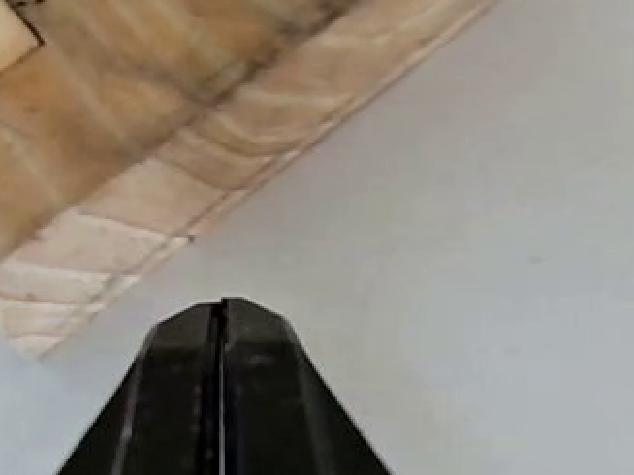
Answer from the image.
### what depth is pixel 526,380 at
0.106 m.

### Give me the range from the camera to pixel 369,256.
0.117 m.

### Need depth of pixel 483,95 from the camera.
0.133 m.

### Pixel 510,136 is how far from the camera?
0.128 m.

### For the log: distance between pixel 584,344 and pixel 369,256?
0.040 m.

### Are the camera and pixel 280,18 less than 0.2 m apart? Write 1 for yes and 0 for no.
1

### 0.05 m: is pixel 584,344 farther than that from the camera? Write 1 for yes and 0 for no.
1

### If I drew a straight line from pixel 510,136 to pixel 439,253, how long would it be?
0.031 m.

